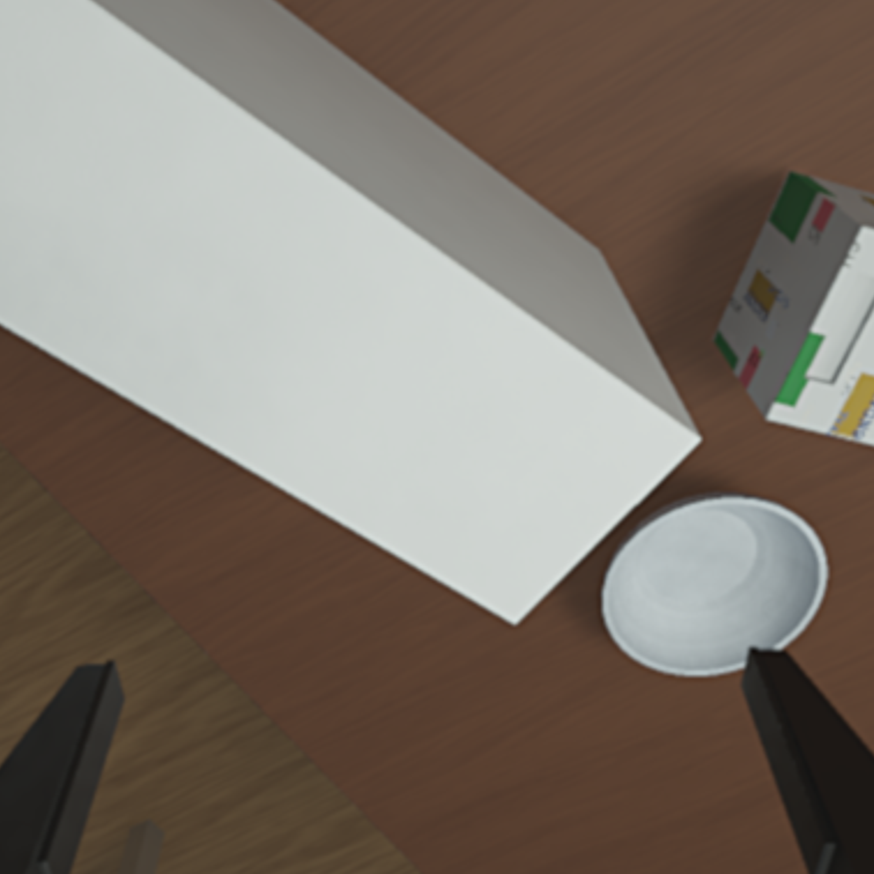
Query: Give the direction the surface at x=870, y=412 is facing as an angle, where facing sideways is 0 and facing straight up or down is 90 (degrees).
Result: ~90°.
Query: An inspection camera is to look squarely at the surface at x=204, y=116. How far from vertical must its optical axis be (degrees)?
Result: ~0°.
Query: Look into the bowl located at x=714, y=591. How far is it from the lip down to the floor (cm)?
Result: ~3 centimetres.
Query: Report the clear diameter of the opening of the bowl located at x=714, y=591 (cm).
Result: ~10 centimetres.
